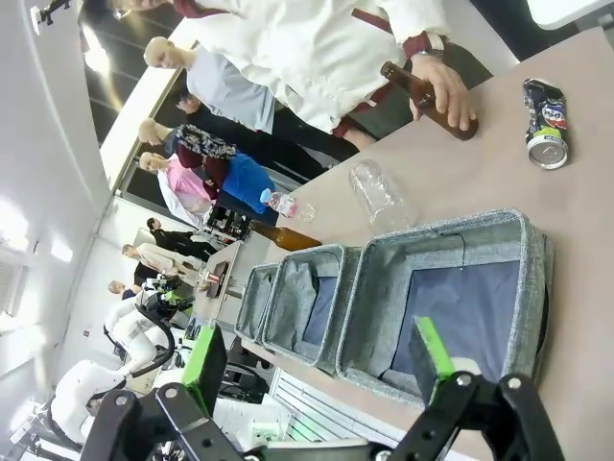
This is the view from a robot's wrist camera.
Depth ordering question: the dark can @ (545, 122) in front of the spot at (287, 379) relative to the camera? yes
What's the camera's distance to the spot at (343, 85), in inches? 29.8 inches
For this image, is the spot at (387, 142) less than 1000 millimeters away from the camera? yes
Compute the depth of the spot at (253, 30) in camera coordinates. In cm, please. 69.1 centimeters
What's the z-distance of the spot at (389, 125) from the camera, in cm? 89.6 centimeters
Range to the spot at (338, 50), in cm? 68.8 centimeters
